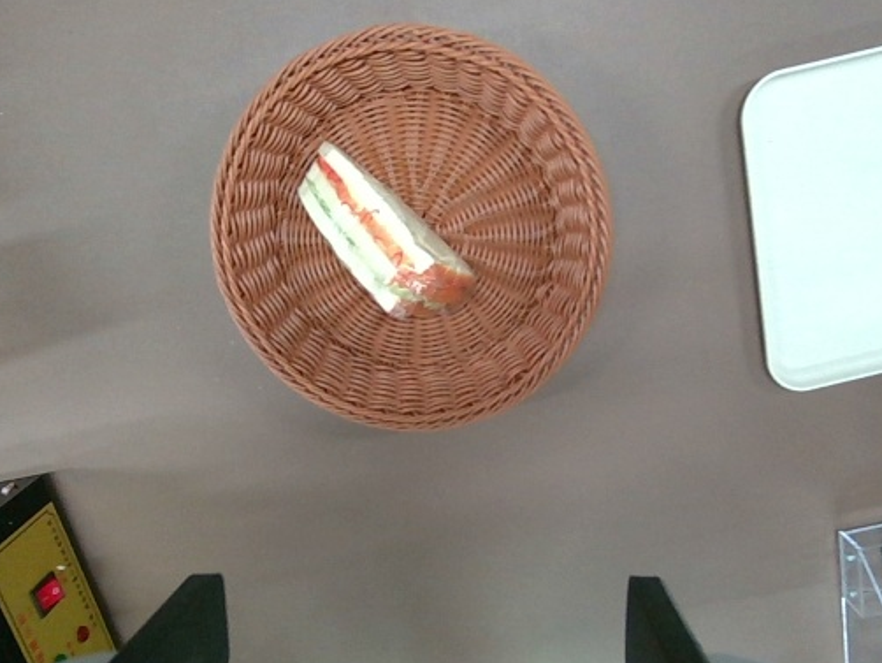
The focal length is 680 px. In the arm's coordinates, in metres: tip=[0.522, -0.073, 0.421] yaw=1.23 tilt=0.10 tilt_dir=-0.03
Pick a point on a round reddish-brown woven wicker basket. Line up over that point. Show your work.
Round reddish-brown woven wicker basket: at (440, 113)
Where the gripper would land: (449, 303)
Error right in the image ≈ -0.005 m
Error up in the image ≈ 0.145 m
Image right, in the arm's axes = (cos(yaw), sin(yaw)) = (cos(1.23), sin(1.23)) = (0.334, 0.942)
Image up, in the arm's axes = (-sin(yaw), cos(yaw)) = (-0.942, 0.334)
Move = error right × image right + error up × image up = -0.005 × (0.334, 0.942) + 0.145 × (-0.942, 0.334) = (-0.138, 0.044) m
Target = tip + move = (0.522, -0.073) + (-0.138, 0.044) = (0.384, -0.029) m
Distance to move = √((-0.138)² + 0.044²) = 0.145 m
Lined up to begin with (within 0.02 m)? 0.145 ≥ 0.02, so no
